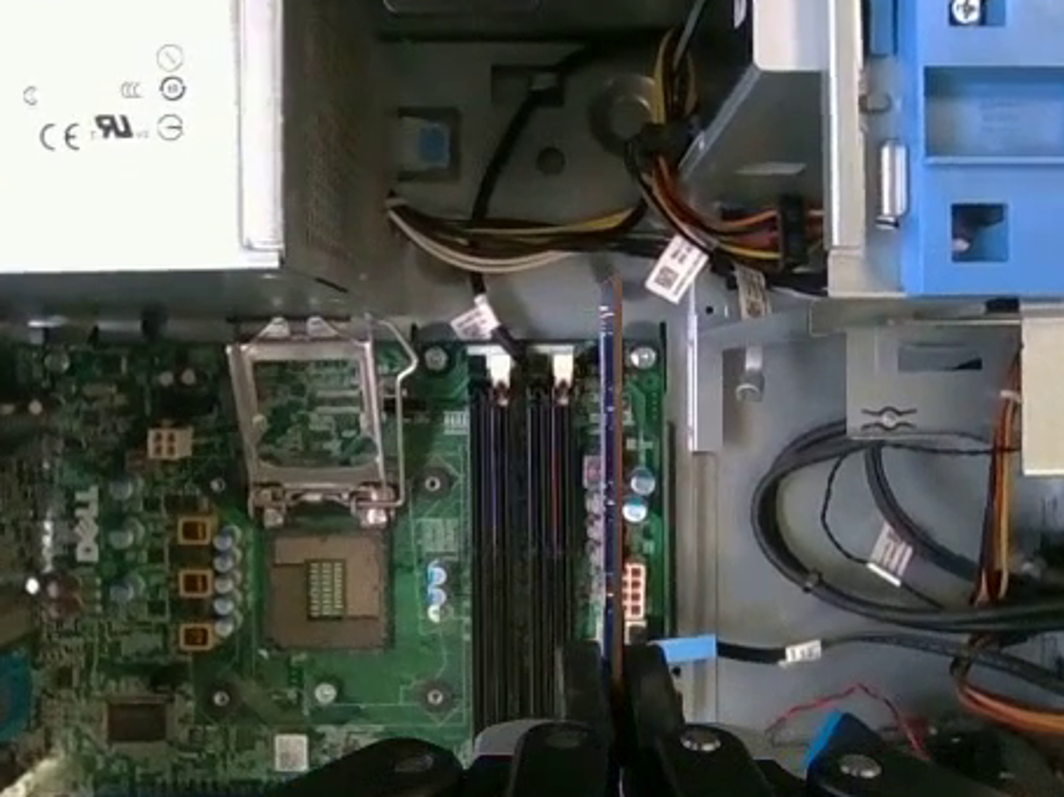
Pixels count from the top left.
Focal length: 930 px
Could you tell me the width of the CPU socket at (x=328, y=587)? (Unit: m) 0.041
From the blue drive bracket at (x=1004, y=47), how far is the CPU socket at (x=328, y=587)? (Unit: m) 0.258
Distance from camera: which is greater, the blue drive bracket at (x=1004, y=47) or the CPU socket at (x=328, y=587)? CPU socket
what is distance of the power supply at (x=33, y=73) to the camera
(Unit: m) 0.177
